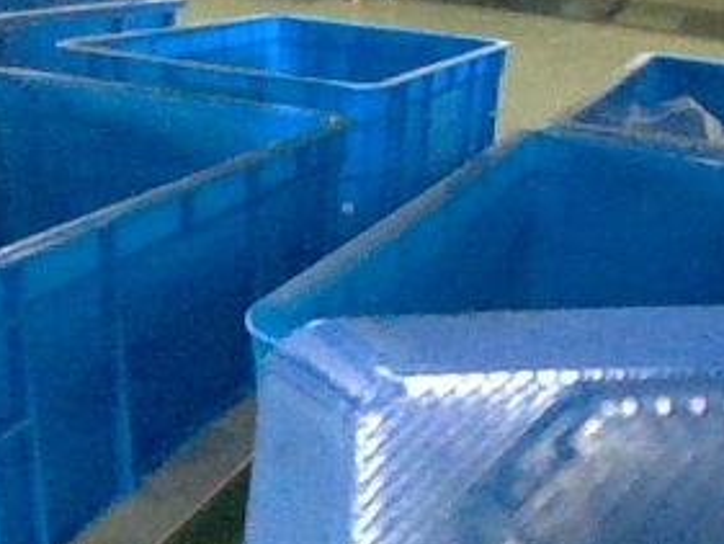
Relative to the camera, is the spot at pixel 516,225 nearer than the spot at pixel 359,135? (yes/no)
Yes.
Relative to the camera, is the spot at pixel 408,483 nearer than the spot at pixel 42,161? (yes/no)
Yes.
Relative to the camera, is the spot at pixel 117,73 nearer than the spot at pixel 428,241? (yes/no)
No.
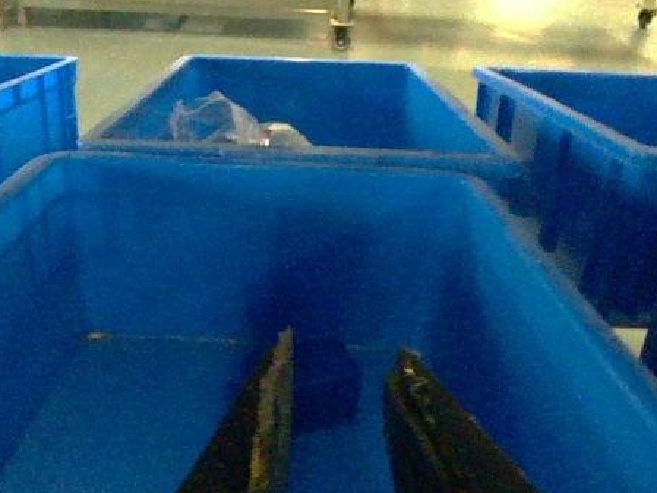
Relative to the camera, is the spot at pixel 428,321 nearer than the spot at pixel 550,152? (yes/no)
Yes.
Relative to the camera, is the spot at pixel 129,231 nearer than the spot at pixel 8,293? (yes/no)
No.
Relative to the camera, is the spot at pixel 498,275 nearer than the spot at pixel 113,321? (yes/no)
Yes.
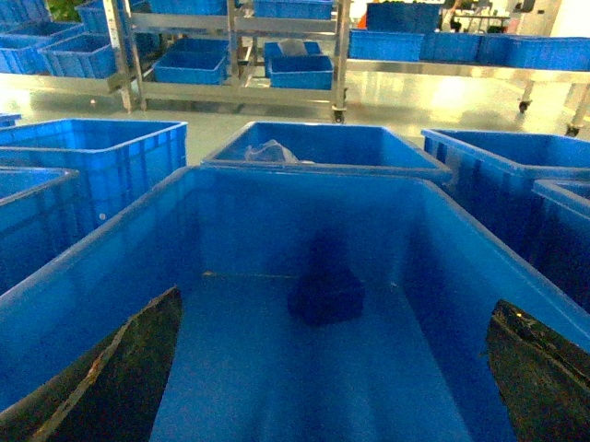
Relative to the camera, is the spot at pixel 530,184 nearer than the spot at pixel 56,285? (yes/no)
No.
Relative to the camera, is the spot at pixel 534,284 nearer than the spot at pixel 396,215? (yes/no)
Yes.
Relative to the camera, is the spot at pixel 466,250 nearer than the spot at pixel 133,392? (yes/no)
No.
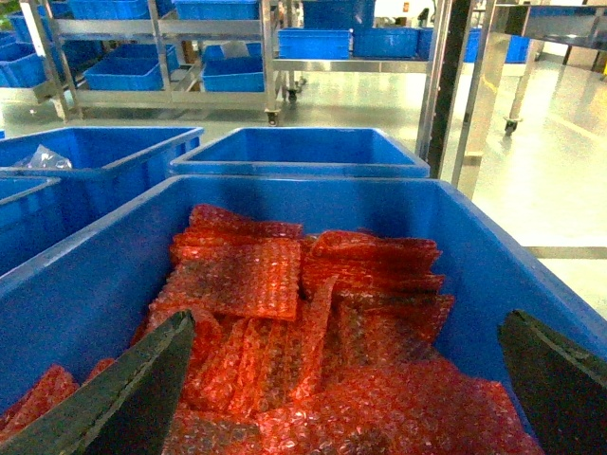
Relative to the camera, is the spot at pixel 375,329 nearer than the spot at pixel 210,159? (yes/no)
Yes.
Relative to the camera, is the spot at pixel 456,198 nearer than the spot at pixel 487,80? (yes/no)
Yes.
Relative to the camera, is the spot at pixel 55,136 nearer than the spot at pixel 278,255? (yes/no)
No.
